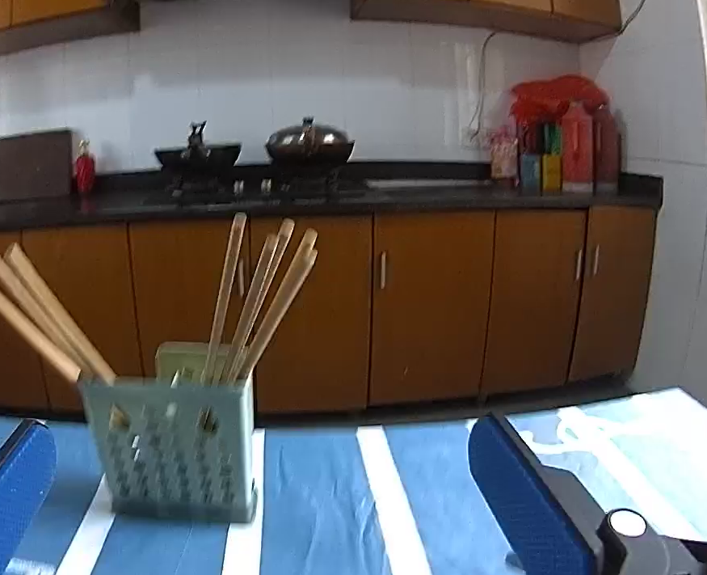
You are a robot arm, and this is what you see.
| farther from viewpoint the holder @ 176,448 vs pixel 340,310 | pixel 340,310 |
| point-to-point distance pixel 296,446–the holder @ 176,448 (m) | 0.17 |
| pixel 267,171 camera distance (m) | 1.77 |
